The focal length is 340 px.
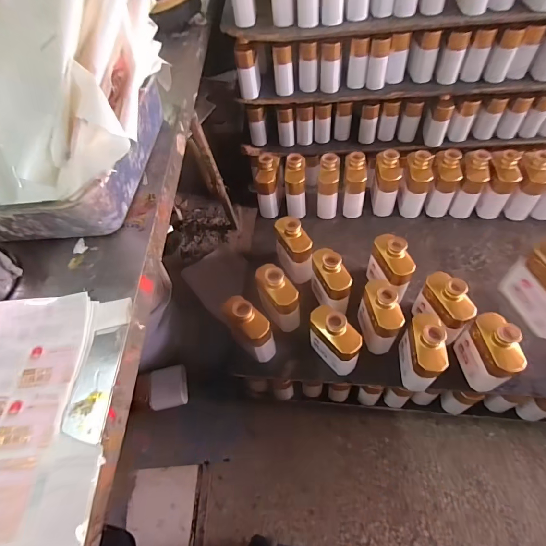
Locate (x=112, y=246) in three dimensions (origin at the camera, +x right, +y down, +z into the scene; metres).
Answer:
(-0.249, -0.041, 0.539)

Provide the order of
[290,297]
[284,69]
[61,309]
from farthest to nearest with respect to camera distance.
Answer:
[284,69] → [290,297] → [61,309]

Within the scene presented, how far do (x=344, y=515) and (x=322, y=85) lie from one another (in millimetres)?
1170

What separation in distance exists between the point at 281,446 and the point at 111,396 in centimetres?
61.8

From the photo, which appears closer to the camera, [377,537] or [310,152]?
[377,537]

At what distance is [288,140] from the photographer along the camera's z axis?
1154 mm

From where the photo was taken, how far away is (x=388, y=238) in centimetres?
72.5

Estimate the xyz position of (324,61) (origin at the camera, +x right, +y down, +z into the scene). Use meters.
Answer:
(0.147, -0.592, 0.979)

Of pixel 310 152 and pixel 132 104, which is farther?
pixel 310 152

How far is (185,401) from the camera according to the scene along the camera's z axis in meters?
0.941

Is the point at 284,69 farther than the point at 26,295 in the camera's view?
Yes

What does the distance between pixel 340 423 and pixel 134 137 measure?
2.730 feet

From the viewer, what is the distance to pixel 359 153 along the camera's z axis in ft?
2.843

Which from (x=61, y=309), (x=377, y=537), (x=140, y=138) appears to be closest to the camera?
(x=61, y=309)

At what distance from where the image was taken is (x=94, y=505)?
34.9 cm

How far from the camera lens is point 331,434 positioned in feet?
2.967

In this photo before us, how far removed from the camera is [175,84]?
797 mm

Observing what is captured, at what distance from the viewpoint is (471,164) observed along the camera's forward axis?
2.761 feet

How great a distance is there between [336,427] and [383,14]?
1.094m

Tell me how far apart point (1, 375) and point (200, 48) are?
2.770ft

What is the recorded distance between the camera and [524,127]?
1080 mm

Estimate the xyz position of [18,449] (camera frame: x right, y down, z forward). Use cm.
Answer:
(-29.5, 20.5, 39.4)

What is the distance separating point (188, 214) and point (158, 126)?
2.303 ft
